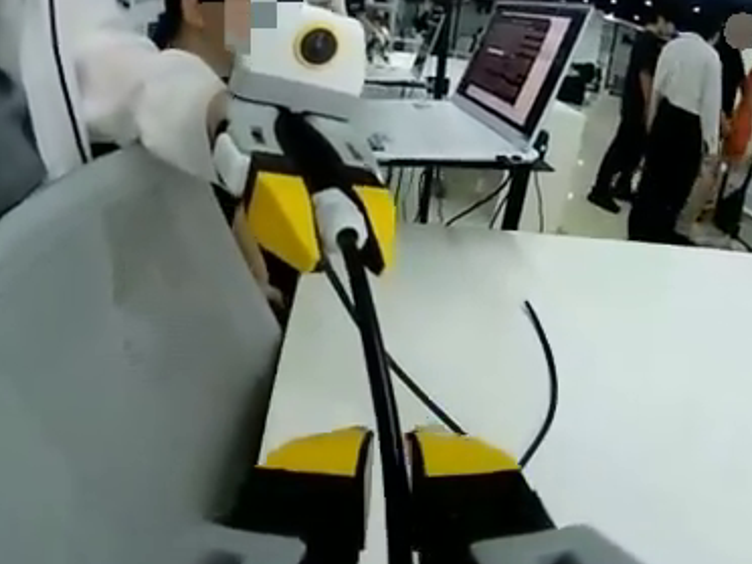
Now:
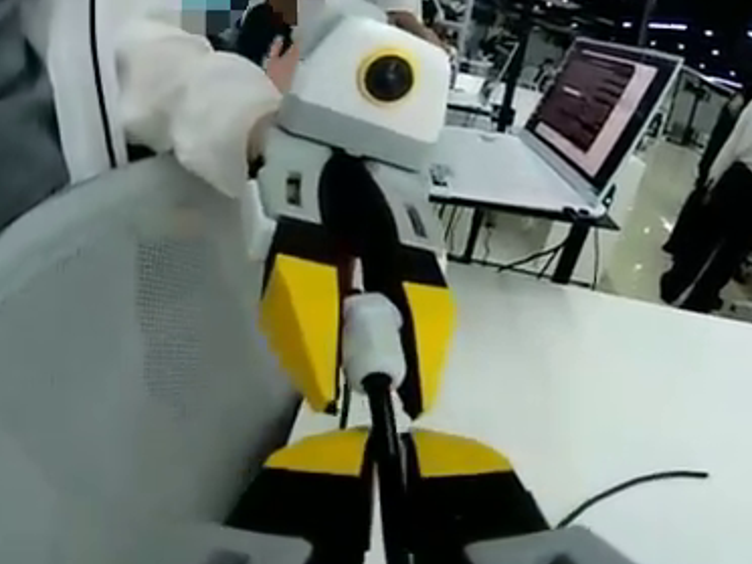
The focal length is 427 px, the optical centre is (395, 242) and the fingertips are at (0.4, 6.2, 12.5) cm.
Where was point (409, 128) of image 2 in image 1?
[338, 84]
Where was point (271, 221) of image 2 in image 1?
[246, 156]
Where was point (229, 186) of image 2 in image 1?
[191, 164]
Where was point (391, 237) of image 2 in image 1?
[336, 162]
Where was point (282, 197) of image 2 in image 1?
[250, 140]
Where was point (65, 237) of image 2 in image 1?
[53, 223]
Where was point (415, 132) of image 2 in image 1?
[343, 87]
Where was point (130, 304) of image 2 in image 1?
[111, 282]
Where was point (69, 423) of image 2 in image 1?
[69, 396]
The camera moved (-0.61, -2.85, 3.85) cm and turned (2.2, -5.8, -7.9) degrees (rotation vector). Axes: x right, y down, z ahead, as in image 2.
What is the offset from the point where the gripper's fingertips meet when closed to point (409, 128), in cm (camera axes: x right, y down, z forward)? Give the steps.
In image 1: (338, 84)
Lens distortion: too large to triangulate
Depth by eye ≈ 19.8 cm
Right of the camera = (x − centre x) × depth ÷ focal length = (409 − 395) × 19.8 ÷ 427 = 0.6 cm
Down from the camera = (y − centre y) × depth ÷ focal length = (128 − 242) × 19.8 ÷ 427 = -5.3 cm
From the fingertips = (right, down, depth) − fingertips = (0.6, -5.3, 19.8) − (0.4, 6.2, 12.5) = (0.2, -11.5, 7.3) cm
Between the fingers? no
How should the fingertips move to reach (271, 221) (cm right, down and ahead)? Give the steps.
In image 1: (246, 156)
Lens distortion: too large to triangulate
Depth by eye ≈ 14.9 cm
Right of the camera = (x − centre x) × depth ÷ focal length = (271 − 395) × 14.9 ÷ 427 = -4.3 cm
Down from the camera = (y − centre y) × depth ÷ focal length = (221 − 242) × 14.9 ÷ 427 = -0.7 cm
From the fingertips = (right, down, depth) − fingertips = (-4.3, -0.7, 14.9) − (0.4, 6.2, 12.5) = (-4.7, -6.9, 2.4) cm
Between the fingers? no
